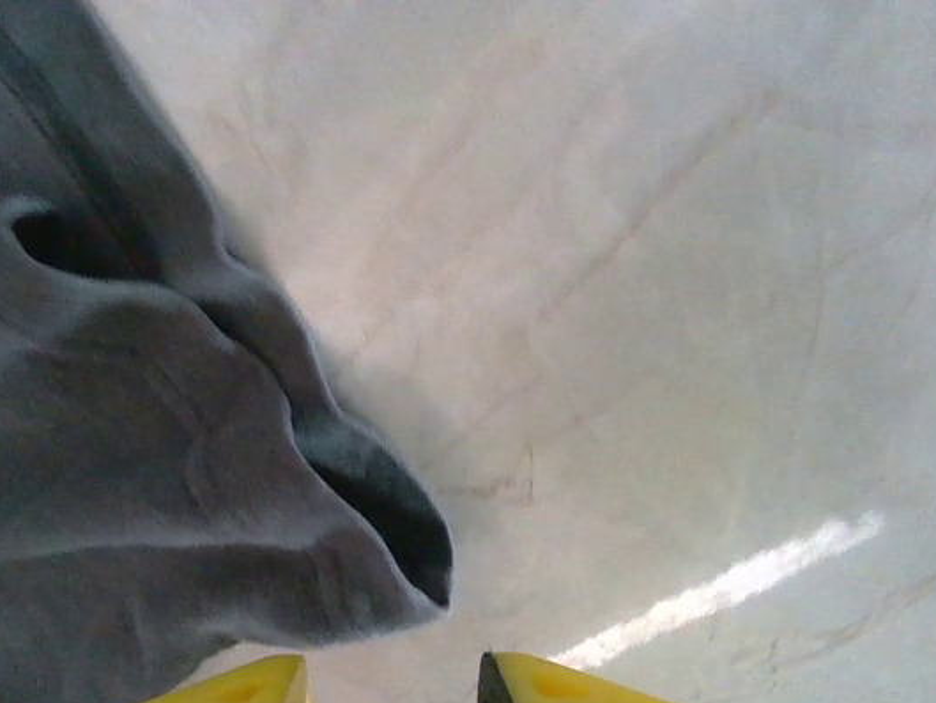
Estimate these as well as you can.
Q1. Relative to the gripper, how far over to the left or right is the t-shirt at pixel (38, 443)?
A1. 3.0 in left

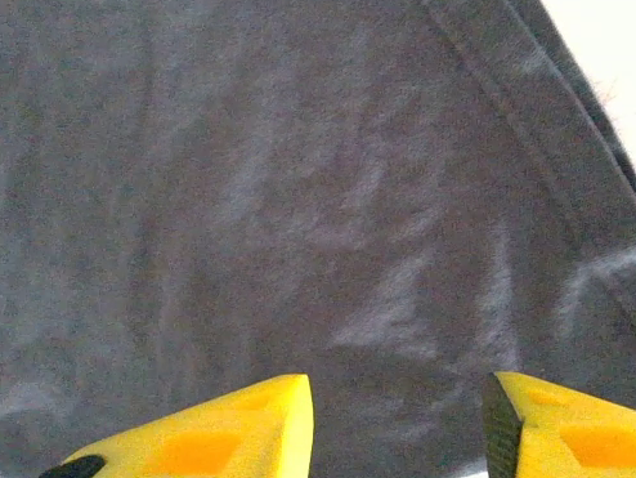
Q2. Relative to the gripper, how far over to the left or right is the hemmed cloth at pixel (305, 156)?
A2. 1.4 in left

